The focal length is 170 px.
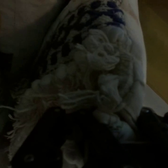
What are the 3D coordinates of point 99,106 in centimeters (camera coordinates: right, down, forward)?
(1.1, 1.6, 12.1)

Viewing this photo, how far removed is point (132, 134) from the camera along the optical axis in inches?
4.18

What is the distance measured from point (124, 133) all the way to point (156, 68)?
2.981ft

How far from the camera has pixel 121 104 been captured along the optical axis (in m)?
0.12

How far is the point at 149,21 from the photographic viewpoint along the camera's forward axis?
91.2 centimetres

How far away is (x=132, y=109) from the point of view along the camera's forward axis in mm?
118

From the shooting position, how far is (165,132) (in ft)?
0.31

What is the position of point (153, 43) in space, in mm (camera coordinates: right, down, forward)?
(369, -214, 911)

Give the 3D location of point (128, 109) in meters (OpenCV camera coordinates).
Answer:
(0.031, 0.017, 0.118)

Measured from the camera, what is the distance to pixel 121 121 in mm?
104

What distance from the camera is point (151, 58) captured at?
3.014ft

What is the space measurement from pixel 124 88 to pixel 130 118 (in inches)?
0.85

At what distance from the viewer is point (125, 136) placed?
0.09m

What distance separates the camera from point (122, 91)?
12.2 cm

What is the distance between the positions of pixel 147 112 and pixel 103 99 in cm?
3.4
